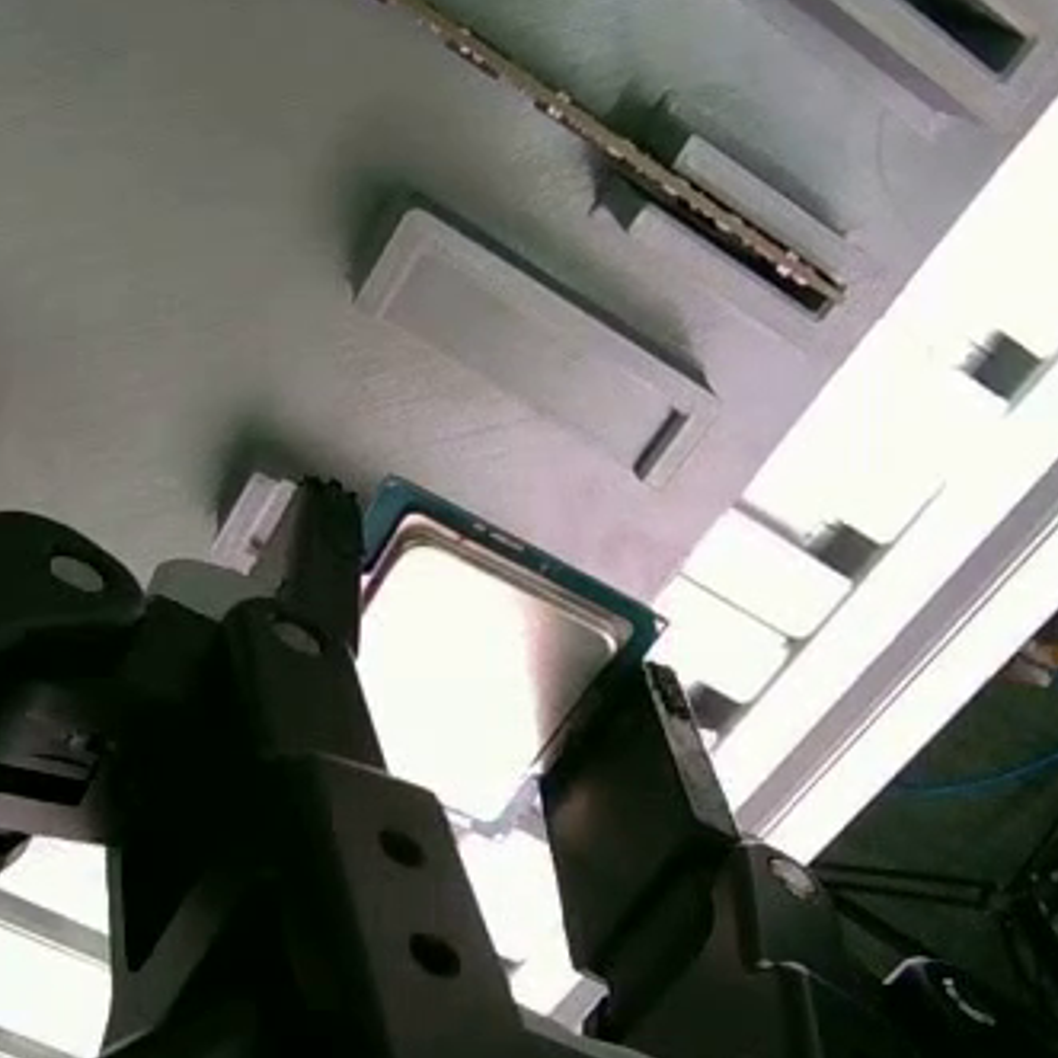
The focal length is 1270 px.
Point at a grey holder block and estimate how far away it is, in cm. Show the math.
Location: (436, 282)
Opposite edges: (384, 251), (696, 445)
Apparent size = sqrt((696 - 384)^2 + (445 - 251)^2) = 367 px
True size: about 5.7 cm
Distance = focal length * true size / apparent size = 1270 * 5.7 / 367 = 19.7 cm
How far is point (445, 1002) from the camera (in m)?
0.078
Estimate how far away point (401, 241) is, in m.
0.184
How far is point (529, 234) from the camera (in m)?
0.194
